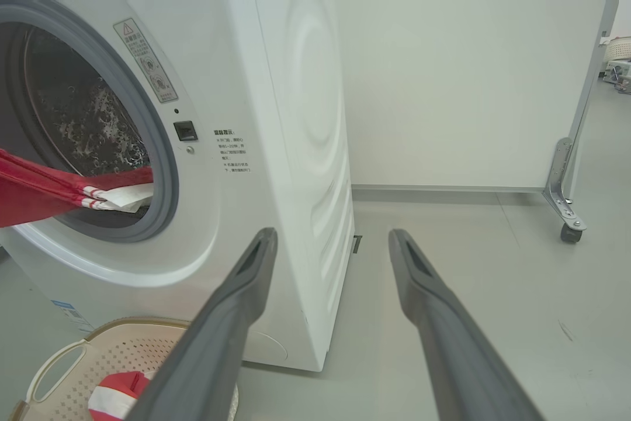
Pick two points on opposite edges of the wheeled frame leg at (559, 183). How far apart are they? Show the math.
True size ≈ 25.2 cm
Edges: (555, 151), (569, 242)
Size in the image = √((569 - 555)² + (242 - 151)²) = 92 px
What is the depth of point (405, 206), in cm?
97.7
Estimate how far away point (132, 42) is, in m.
0.26
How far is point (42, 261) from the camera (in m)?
0.49
